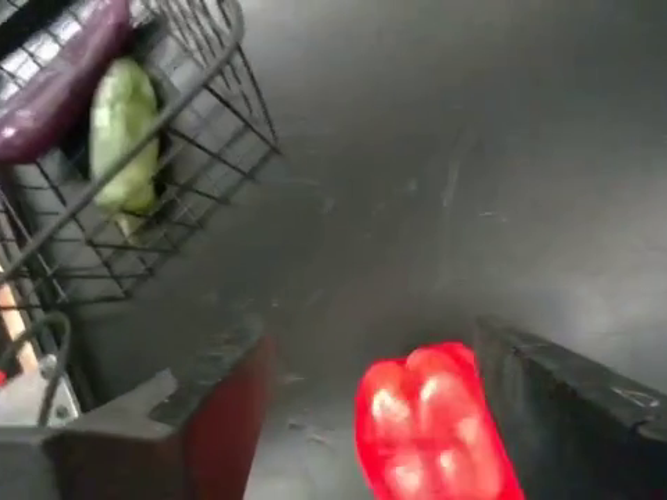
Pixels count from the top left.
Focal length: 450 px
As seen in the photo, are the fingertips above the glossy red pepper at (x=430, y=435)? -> yes
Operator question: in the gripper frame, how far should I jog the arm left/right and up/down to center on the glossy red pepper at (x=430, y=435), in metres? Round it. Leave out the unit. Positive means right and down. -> (+0.03, +0.09)
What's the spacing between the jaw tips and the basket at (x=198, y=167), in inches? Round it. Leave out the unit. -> 10
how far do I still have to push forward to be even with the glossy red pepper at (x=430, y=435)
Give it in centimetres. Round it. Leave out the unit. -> 6
